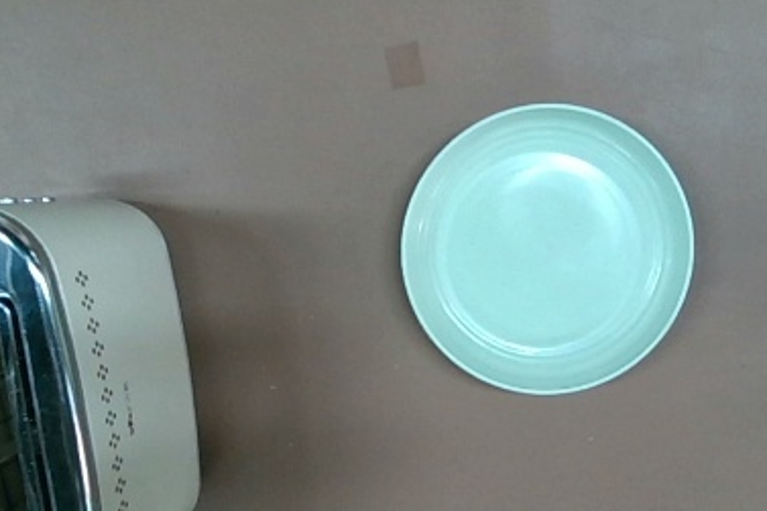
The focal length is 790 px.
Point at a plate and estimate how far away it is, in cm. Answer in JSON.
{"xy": [546, 247], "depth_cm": 55.4}
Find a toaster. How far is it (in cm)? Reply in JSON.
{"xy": [25, 308], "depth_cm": 39.4}
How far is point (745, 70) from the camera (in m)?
0.540
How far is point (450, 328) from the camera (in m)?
0.556
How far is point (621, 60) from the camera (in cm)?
54.2
